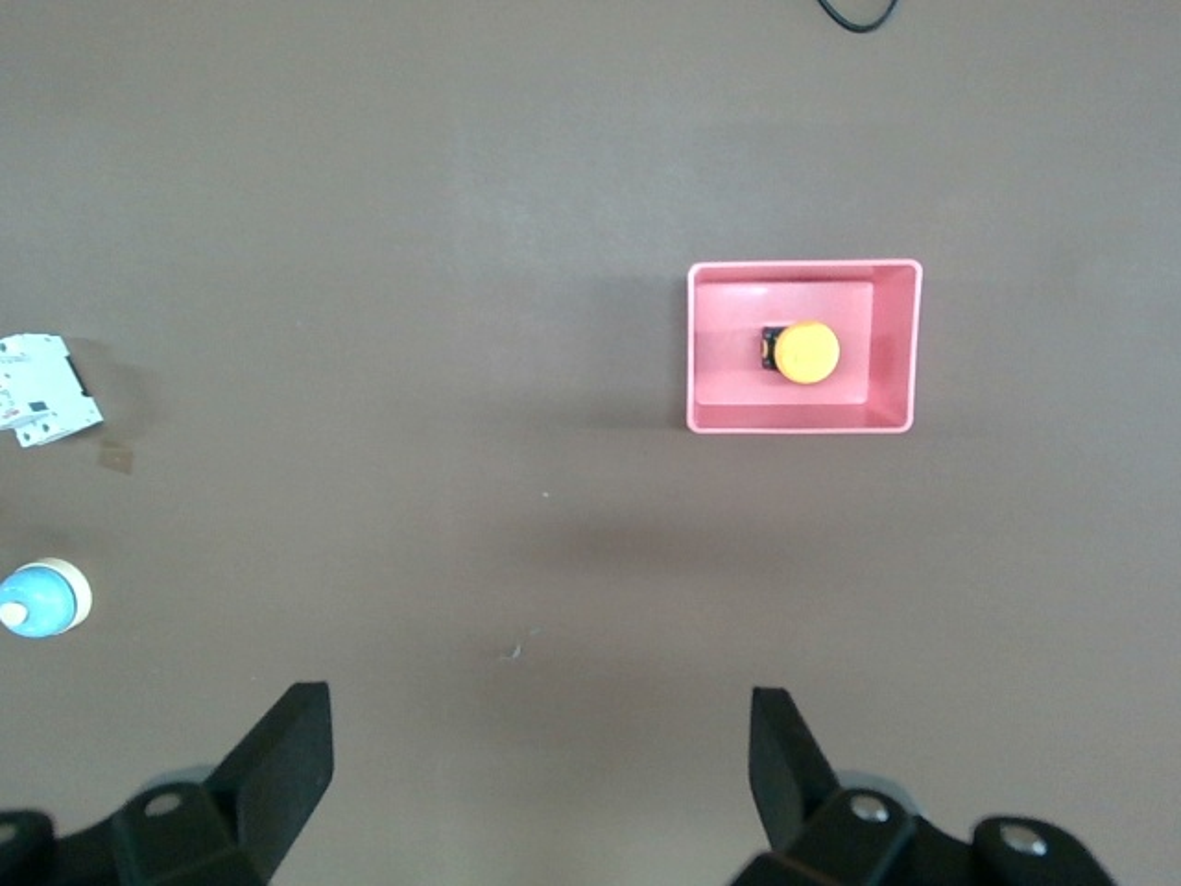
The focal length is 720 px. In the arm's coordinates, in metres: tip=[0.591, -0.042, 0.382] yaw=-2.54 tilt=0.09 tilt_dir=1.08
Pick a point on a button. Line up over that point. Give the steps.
Button: pixel (805, 351)
Where the gripper would land: (618, 443)
Error right in the picture ≈ 0.120 m
Error up in the picture ≈ 0.070 m
Picture right, in the arm's axes = (cos(yaw), sin(yaw)) = (cos(-2.54), sin(-2.54)) = (-0.824, -0.566)
Picture up, in the arm's axes = (-sin(yaw), cos(yaw)) = (0.566, -0.824)
Move = error right · picture right + error up · picture up = 0.120 · (-0.824, -0.566) + 0.070 · (0.566, -0.824) = (-0.059, -0.126) m
Target = tip + move = (0.591, -0.042) + (-0.059, -0.126) = (0.532, -0.168) m
Distance to move = √((-0.059)² + (-0.126)²) = 0.139 m
Lined up already (within 0.02 m)? 0.139 ≥ 0.02, so no
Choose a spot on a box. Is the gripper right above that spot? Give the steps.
Box: pixel (713, 351)
Where the gripper would land: (618, 443)
Error right in the picture ≈ 0.071 m
Error up in the picture ≈ 0.069 m
Picture right, in the arm's axes = (cos(yaw), sin(yaw)) = (cos(-2.54), sin(-2.54)) = (-0.824, -0.566)
Picture up, in the arm's axes = (-sin(yaw), cos(yaw)) = (0.566, -0.824)
Move = error right · picture right + error up · picture up = 0.071 · (-0.824, -0.566) + 0.069 · (0.566, -0.824) = (-0.019, -0.097) m
Target = tip + move = (0.591, -0.042) + (-0.019, -0.097) = (0.572, -0.139) m
Distance to move = √((-0.019)² + (-0.097)²) = 0.099 m
Lined up (within 0.02 m)? 0.099 ≥ 0.02, so no
